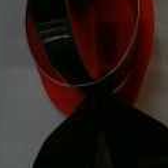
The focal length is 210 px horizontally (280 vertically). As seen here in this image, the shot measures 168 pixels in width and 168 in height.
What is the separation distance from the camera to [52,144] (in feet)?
0.28

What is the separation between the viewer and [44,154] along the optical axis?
0.259 feet

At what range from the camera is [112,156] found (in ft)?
0.39

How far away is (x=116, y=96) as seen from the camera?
0.13 metres
